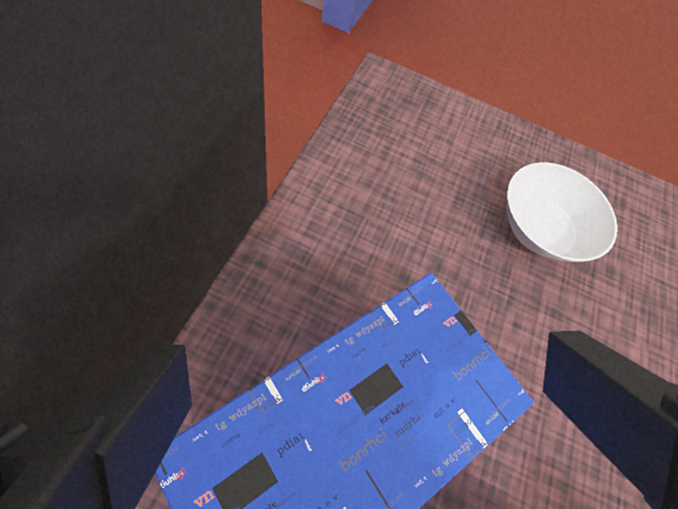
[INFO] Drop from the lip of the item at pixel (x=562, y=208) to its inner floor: 2.4 centimetres
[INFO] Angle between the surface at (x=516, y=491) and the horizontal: 0°
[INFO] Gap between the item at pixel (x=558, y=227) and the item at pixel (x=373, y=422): 11.7 centimetres
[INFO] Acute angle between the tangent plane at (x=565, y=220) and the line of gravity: 89°
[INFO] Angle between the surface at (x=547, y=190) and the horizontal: 53°
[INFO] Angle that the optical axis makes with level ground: 63°
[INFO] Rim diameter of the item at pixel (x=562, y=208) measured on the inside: 8.5 centimetres
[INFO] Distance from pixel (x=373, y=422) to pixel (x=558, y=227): 25.1 centimetres
